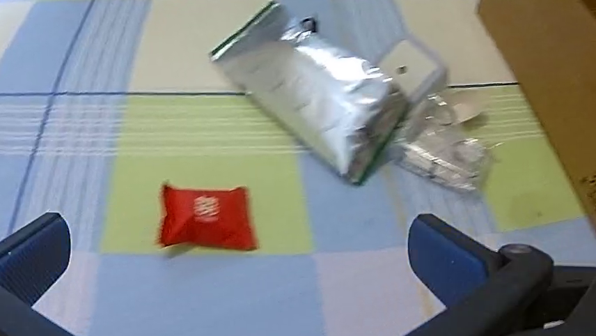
need width of the silver foil pouch @ (333,98)
Use a full sentence.
Answer: The true width of the silver foil pouch @ (333,98) is 7.7 centimetres.
What's the depth to the silver foil pouch @ (333,98)? Use a full sentence.
Answer: Judging by eye, the silver foil pouch @ (333,98) is 39.1 centimetres from the camera.
